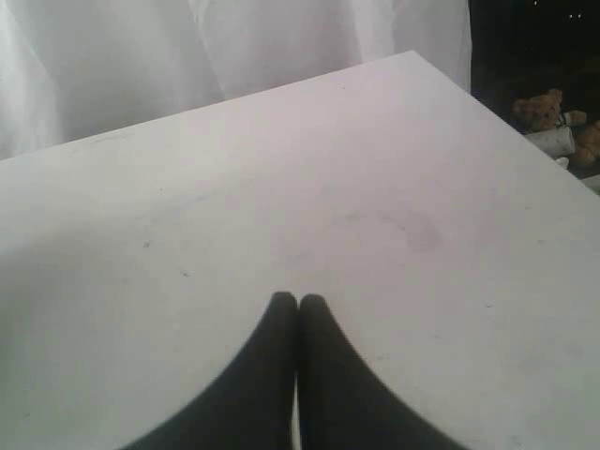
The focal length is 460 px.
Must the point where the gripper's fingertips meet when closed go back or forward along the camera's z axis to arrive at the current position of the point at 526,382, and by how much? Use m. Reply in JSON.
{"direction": "forward", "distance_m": 0.143}

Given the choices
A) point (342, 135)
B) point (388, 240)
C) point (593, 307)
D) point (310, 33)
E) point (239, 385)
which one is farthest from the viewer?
point (310, 33)

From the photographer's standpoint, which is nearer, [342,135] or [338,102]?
[342,135]

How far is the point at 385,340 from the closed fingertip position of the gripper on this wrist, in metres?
0.201

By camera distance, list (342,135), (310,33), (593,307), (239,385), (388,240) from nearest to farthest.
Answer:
1. (239,385)
2. (593,307)
3. (388,240)
4. (342,135)
5. (310,33)

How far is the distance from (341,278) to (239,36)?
50.1cm

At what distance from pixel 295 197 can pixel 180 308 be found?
15.5cm

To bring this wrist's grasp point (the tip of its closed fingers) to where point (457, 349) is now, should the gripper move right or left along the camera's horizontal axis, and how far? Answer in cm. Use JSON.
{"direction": "right", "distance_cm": 9.8}

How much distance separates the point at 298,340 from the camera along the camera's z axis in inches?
3.69

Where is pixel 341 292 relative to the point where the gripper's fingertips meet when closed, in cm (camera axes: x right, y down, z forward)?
(3.2, 3.3, 22.5)

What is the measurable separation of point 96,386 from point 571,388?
0.299 meters

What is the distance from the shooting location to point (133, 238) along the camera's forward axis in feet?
1.497

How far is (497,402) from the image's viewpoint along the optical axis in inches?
10.16

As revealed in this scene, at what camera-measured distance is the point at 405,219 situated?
394 mm

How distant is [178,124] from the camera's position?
0.659 meters

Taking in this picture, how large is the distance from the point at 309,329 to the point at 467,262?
27.5 cm

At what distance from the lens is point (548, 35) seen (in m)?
1.864

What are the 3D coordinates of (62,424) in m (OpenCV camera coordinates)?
(-0.155, 0.144, 0.306)

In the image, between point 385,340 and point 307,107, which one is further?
point 307,107

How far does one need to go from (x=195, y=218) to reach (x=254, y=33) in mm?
383

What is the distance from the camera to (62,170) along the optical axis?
615mm

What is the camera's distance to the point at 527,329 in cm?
28.9

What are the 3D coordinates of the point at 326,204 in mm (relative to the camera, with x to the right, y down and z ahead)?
(26, 0, 434)

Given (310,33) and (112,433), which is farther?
(310,33)

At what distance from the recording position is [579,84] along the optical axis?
163.0cm

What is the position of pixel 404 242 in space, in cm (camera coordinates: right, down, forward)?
(8.5, 3.0, 37.3)

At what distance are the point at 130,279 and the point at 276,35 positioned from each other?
0.474 metres
